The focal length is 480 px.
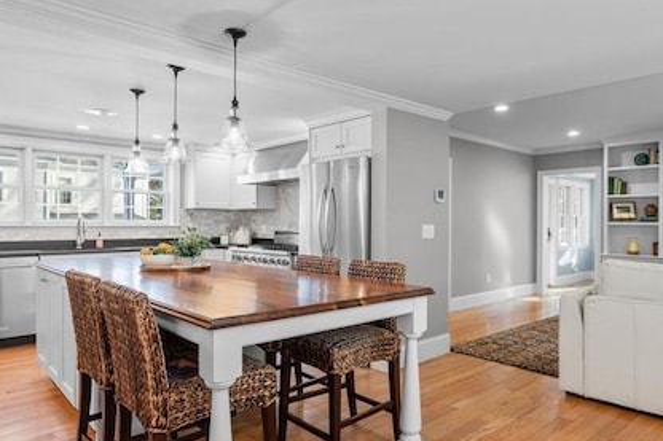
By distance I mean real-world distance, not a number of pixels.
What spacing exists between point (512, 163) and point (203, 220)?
15.8ft

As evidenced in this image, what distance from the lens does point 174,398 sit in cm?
176

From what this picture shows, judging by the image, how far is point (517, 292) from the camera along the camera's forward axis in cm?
760

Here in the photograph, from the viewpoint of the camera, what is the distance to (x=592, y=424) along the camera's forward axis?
2925 mm

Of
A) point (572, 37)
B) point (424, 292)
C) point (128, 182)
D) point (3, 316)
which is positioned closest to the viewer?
point (424, 292)

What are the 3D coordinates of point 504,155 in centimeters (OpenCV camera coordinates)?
(268, -101, 740)

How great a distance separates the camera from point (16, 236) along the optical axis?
5472 mm

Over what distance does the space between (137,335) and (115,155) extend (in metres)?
5.07

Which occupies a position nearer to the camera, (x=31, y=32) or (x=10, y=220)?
(x=31, y=32)

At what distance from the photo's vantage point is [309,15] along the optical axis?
2.53 metres

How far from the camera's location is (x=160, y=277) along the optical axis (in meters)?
2.80

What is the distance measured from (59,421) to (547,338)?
4.36 meters

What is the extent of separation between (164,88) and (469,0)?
2.54 m

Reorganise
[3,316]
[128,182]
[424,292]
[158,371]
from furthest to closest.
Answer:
[128,182] > [3,316] > [424,292] > [158,371]

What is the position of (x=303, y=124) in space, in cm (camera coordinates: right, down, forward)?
(-29, -102, 518)

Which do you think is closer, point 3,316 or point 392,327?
point 392,327

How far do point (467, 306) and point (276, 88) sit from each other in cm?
446

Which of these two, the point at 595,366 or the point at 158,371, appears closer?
the point at 158,371

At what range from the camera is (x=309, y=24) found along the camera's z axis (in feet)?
8.71

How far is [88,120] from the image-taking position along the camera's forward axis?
16.6ft

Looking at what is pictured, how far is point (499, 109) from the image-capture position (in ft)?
16.4

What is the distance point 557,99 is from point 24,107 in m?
5.00

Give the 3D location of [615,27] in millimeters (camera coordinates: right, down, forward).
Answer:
(1581, -1069, 2650)
